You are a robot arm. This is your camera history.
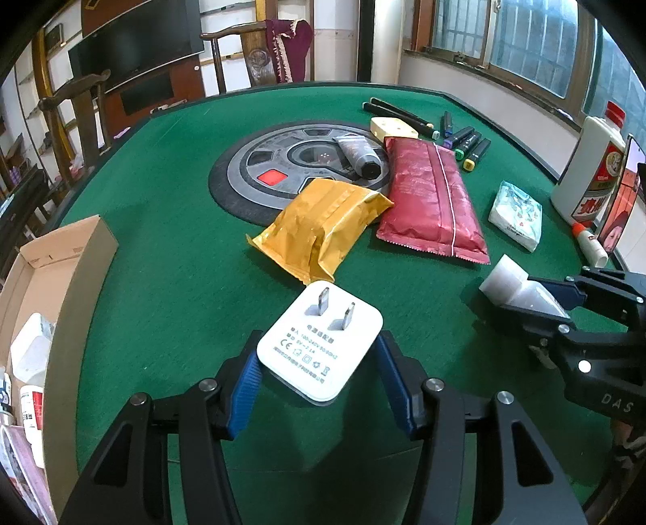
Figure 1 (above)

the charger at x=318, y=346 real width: 3.9cm
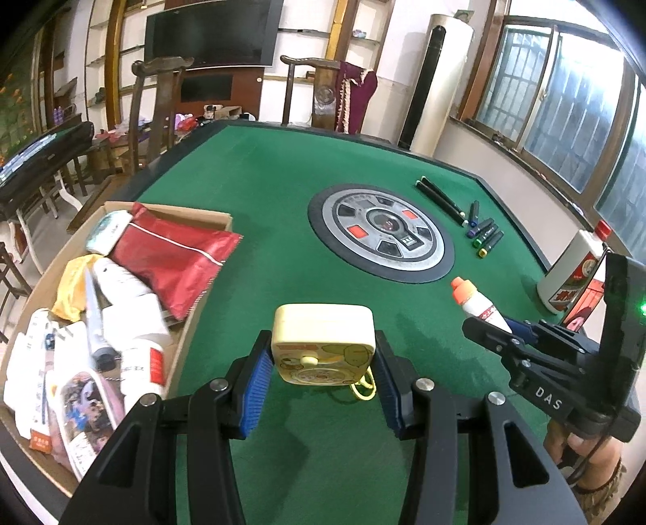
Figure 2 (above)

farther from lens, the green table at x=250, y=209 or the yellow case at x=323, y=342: The green table
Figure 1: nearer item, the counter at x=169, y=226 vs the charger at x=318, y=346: The charger
